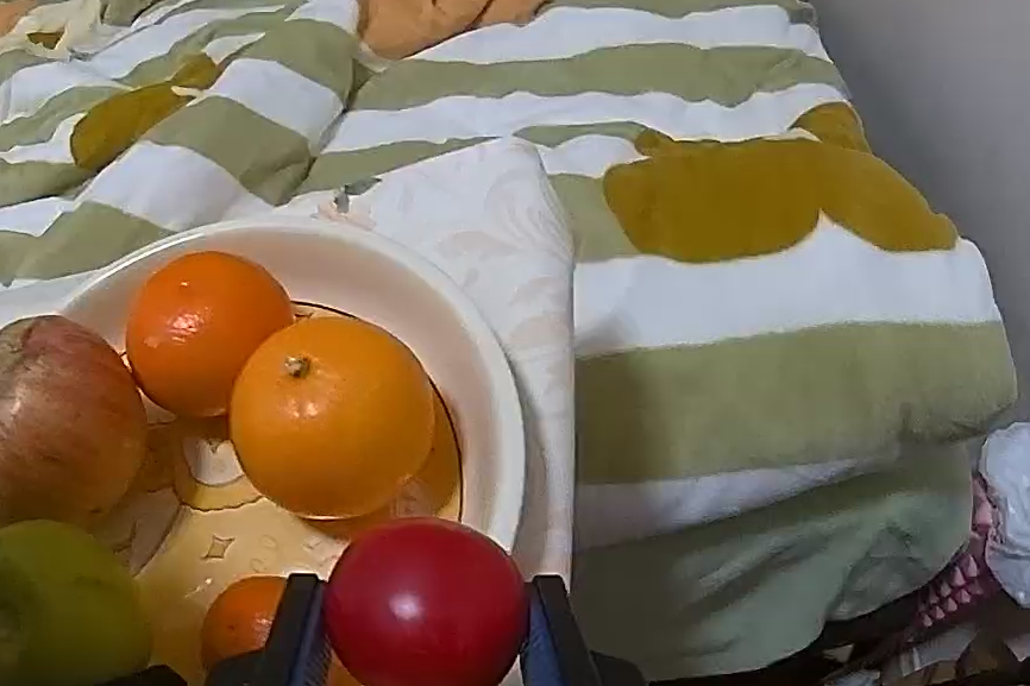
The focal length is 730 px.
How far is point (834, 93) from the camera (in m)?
0.52
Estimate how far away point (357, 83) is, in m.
0.67
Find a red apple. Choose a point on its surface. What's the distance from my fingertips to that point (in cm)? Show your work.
Where the fingertips would meet: at (425, 617), depth ≈ 12.9 cm
Red apple: at (424, 610), depth ≈ 10.5 cm
Forward = object depth - fingertip depth = 10.5 - 12.9 = -2.4 cm
Right of the fingertips ≈ 0.0 cm
Down from the fingertips ≈ -0.8 cm
Total distance = √(forward² + right² + down²) = √((-2.4)² + 0.0² + (-0.8)²) = 2.5 cm
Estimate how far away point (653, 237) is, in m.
0.41
